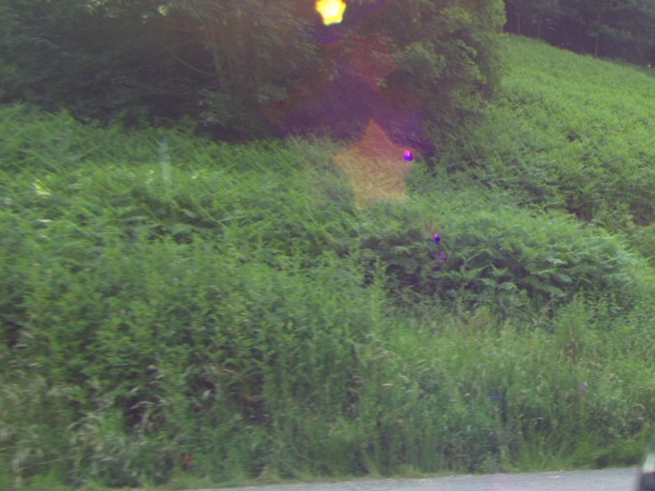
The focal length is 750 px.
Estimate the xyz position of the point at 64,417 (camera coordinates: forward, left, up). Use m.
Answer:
(7.38, 2.39, -1.55)

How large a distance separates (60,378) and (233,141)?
8560mm

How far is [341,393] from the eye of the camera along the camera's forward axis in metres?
8.07

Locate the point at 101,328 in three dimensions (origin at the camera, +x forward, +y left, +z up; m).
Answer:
(7.92, 2.20, -0.81)

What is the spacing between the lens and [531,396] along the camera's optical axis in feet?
26.6

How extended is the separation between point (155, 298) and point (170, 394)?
1.14 m

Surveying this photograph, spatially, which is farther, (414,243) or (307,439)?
(414,243)

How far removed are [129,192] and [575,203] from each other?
1188cm

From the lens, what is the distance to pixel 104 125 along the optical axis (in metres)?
16.4

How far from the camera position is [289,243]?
998cm

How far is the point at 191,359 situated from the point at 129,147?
785cm

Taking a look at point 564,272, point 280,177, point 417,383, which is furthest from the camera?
point 280,177

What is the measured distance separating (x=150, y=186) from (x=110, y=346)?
3835 millimetres

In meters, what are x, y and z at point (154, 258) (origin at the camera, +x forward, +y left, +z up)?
(8.75, 1.85, -0.15)

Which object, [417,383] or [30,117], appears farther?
[30,117]

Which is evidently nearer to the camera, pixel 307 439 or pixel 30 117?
pixel 307 439

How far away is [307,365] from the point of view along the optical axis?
8126 millimetres

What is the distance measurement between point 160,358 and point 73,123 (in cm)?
942

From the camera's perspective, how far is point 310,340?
8.26 meters

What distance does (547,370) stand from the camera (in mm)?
8282

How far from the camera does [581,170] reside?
63.0 feet

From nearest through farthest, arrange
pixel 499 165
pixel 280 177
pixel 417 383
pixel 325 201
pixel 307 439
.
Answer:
pixel 307 439 < pixel 417 383 < pixel 325 201 < pixel 280 177 < pixel 499 165

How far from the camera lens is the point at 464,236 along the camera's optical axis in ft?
36.2
